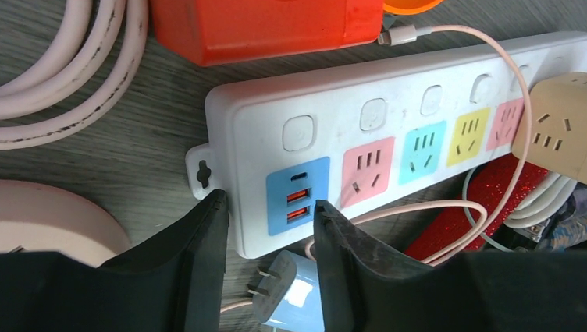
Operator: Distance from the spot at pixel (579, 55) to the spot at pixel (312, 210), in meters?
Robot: about 0.24 m
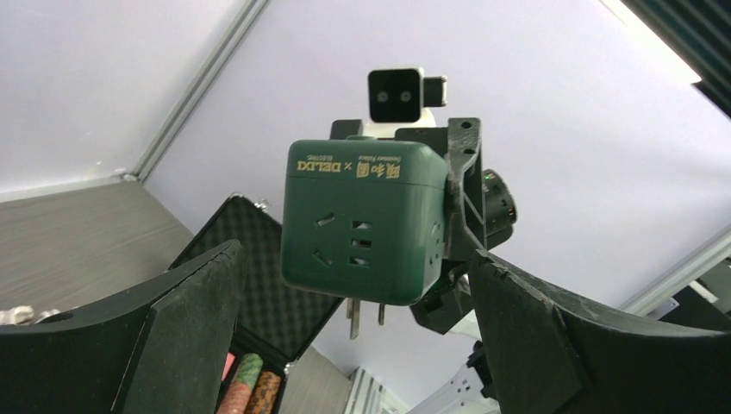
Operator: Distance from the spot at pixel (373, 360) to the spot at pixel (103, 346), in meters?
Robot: about 0.95 m
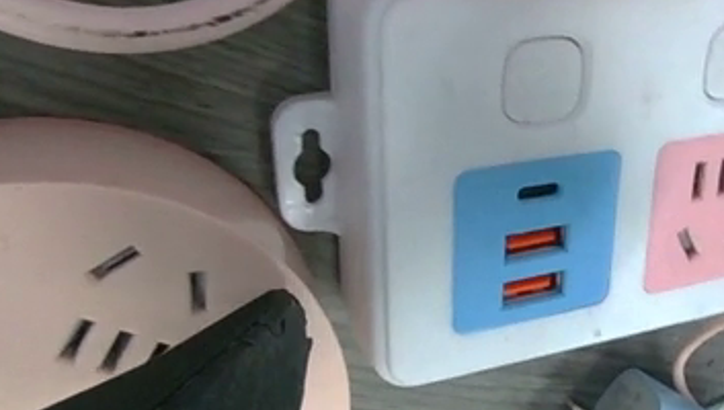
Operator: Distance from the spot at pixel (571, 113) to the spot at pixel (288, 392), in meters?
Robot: about 0.07 m
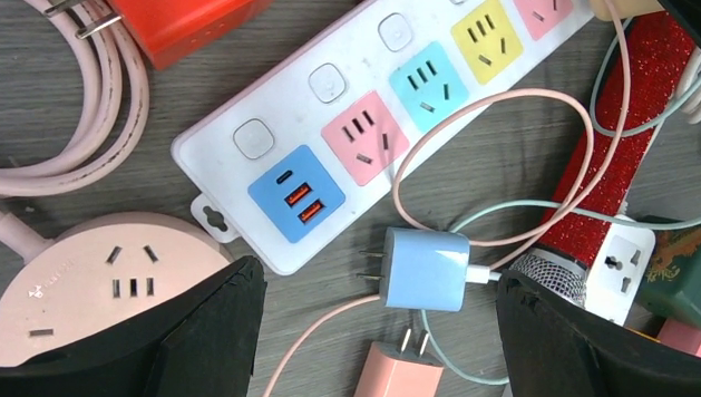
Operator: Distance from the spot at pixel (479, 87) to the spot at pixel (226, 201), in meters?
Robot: about 0.14 m
